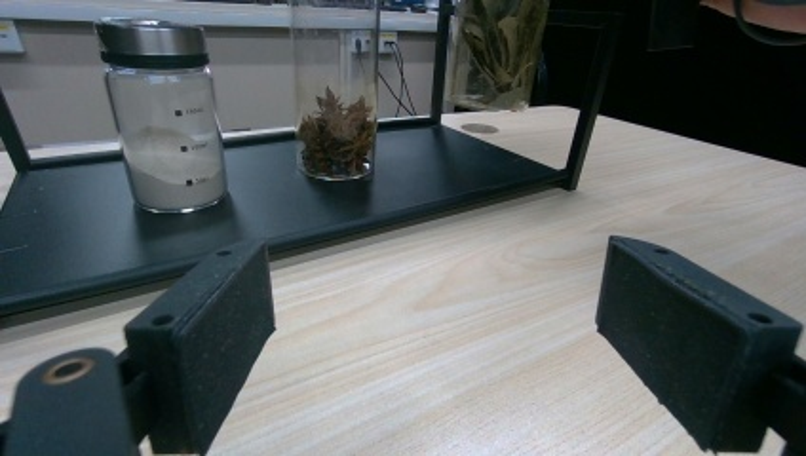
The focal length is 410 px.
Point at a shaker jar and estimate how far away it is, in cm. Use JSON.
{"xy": [153, 50], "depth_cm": 21.7}
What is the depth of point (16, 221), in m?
0.24
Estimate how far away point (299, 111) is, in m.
0.31
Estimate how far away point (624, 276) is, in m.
0.09
